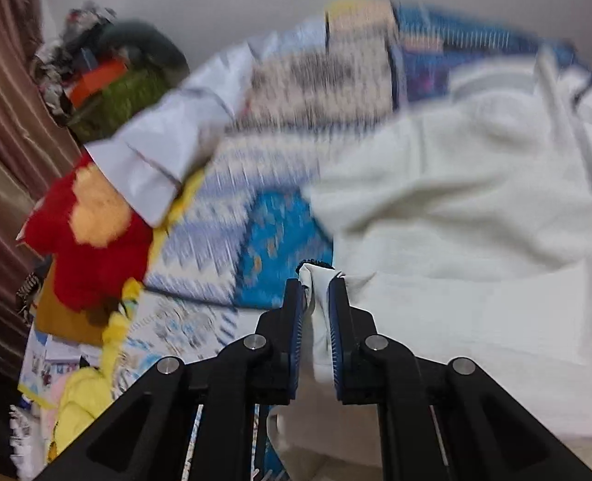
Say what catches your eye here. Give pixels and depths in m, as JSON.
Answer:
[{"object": "large white garment", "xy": [478, 214], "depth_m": 0.178}, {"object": "blue patterned bedspread", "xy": [271, 233], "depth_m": 0.248}]

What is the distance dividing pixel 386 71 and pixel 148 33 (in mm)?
1271

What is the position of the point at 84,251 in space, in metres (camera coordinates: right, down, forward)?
(-0.286, 0.022, 0.304)

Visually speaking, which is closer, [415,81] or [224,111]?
[415,81]

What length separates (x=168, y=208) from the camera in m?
0.353

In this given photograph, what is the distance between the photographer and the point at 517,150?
167mm

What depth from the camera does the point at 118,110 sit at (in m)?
0.988

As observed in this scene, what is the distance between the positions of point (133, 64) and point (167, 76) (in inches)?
10.55

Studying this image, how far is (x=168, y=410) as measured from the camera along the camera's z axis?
0.055 meters

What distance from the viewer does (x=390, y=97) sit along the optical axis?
1.068 ft

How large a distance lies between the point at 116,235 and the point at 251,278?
22.4cm

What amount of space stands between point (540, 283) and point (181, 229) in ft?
1.026

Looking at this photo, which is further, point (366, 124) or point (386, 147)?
point (366, 124)

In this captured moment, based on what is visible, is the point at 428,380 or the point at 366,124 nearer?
the point at 428,380

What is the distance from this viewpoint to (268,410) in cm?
16.5

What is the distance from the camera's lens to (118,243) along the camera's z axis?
322mm

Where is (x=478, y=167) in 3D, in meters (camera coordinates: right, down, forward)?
(0.142, -0.055, 0.183)

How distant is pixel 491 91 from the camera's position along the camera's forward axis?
17.7cm
